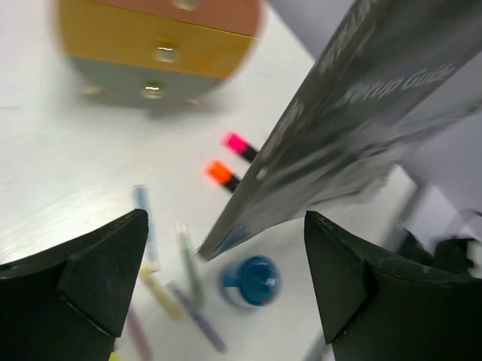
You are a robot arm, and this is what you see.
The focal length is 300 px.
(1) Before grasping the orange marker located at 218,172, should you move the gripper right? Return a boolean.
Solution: False
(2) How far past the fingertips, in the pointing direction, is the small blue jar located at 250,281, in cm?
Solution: 5.6 centimetres.
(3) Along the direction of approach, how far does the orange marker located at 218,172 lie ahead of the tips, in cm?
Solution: 22.6 centimetres.
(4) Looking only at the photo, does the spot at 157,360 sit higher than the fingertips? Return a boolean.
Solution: False.
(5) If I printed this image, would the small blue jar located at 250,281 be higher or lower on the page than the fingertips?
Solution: Lower.
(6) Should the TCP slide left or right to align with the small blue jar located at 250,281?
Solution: Right.
